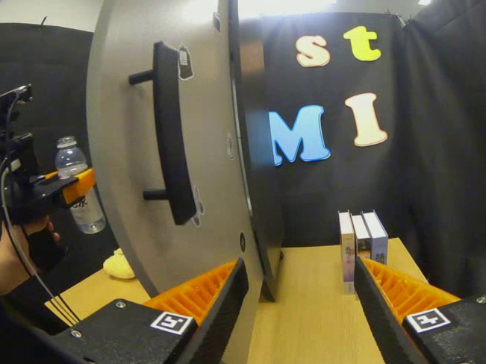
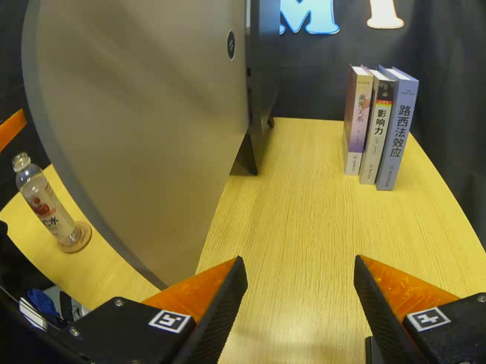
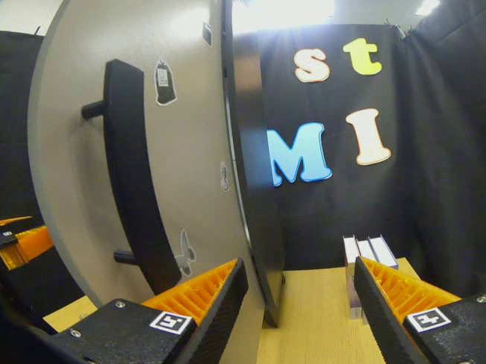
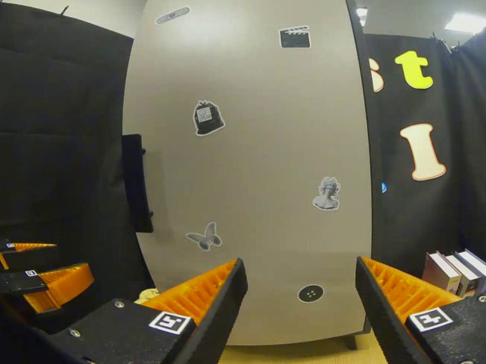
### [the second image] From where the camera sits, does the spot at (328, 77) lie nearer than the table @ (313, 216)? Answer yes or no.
no

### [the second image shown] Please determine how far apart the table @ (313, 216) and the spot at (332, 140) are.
29.0cm

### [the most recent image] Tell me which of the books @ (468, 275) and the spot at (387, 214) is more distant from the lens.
the spot at (387, 214)

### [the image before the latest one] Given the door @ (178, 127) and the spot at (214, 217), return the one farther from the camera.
the spot at (214, 217)

